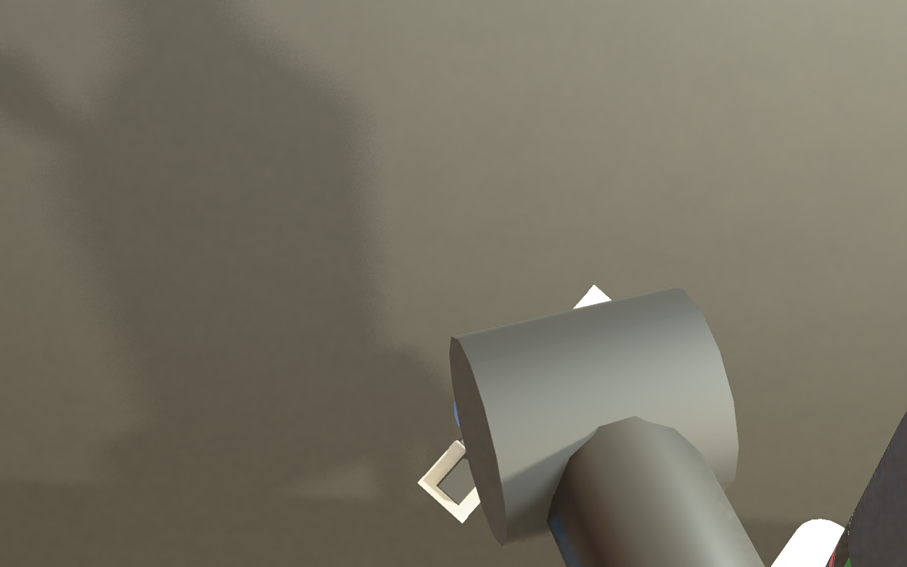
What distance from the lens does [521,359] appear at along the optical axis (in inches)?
13.55

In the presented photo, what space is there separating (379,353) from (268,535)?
0.45m

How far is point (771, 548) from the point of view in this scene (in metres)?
1.53

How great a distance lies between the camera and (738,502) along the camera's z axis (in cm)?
144.4

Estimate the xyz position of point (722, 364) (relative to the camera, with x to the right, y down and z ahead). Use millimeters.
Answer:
(71, 21, 344)

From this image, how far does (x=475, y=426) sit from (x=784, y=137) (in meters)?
0.68

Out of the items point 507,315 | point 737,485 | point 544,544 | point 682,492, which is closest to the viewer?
point 682,492

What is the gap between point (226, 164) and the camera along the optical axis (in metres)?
1.04

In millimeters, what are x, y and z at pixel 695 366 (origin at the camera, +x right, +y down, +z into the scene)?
(63, 22, 344)

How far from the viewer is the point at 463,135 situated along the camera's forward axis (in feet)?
3.27

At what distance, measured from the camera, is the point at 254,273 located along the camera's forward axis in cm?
115.8

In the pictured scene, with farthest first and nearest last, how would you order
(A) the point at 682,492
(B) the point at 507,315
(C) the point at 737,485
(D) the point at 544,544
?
(D) the point at 544,544 > (C) the point at 737,485 > (B) the point at 507,315 > (A) the point at 682,492

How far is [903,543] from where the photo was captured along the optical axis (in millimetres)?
505

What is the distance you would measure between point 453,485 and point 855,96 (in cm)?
53.3

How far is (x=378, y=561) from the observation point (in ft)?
5.35

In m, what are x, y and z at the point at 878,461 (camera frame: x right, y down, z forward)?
(0.437, 0.183, 1.351)

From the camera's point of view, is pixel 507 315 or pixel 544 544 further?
pixel 544 544

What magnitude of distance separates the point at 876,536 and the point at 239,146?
635 millimetres

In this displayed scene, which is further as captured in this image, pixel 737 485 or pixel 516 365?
pixel 737 485

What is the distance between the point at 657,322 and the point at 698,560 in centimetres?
6.8

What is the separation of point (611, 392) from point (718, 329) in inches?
34.01

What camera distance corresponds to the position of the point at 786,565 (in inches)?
28.56

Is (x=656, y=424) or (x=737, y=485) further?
(x=737, y=485)
